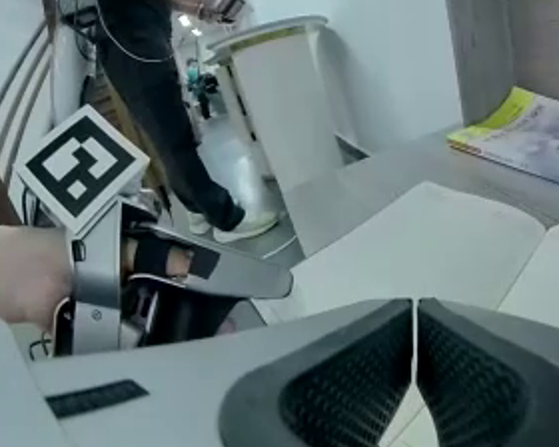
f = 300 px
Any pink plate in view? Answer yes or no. no
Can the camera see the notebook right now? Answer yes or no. yes
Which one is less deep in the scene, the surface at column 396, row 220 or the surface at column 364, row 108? I'd say the surface at column 396, row 220.
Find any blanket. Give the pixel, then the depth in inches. I don't see any blanket in this image.
